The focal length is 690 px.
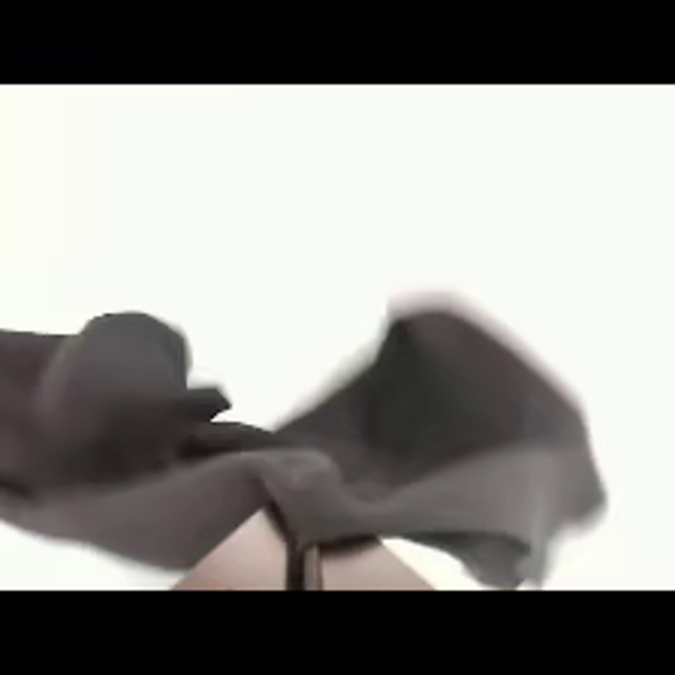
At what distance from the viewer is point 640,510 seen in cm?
38.7

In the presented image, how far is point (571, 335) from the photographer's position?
420 millimetres

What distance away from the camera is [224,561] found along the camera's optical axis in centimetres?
14.1

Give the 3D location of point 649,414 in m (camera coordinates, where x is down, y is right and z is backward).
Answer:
(0.022, 0.201, -0.390)

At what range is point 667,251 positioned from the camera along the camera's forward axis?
0.39 m

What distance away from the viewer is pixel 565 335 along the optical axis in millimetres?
423

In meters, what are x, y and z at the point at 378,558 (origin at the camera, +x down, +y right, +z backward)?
(0.038, 0.018, -0.144)

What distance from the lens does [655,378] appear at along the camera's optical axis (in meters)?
0.39

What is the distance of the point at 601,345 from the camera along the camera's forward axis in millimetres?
409

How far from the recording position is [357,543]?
0.15m

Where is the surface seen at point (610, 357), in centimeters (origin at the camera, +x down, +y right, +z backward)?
(-1.1, 18.6, -40.6)

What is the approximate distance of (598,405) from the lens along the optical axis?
0.41m
